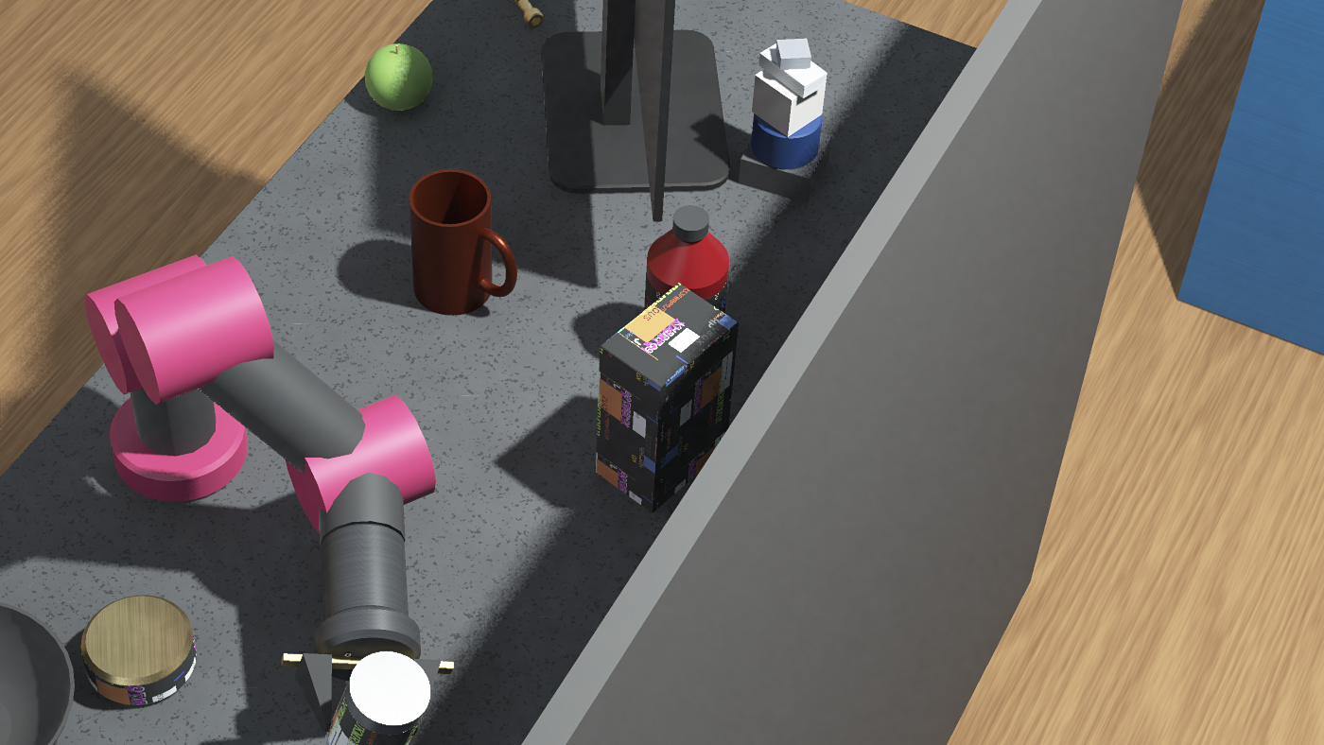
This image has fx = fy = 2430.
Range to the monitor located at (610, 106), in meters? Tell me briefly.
Close to 2.29 m.
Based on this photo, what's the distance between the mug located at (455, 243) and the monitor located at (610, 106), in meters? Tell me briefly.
Approximately 0.28 m.
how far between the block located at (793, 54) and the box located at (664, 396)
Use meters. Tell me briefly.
Roughly 0.42 m in a straight line.
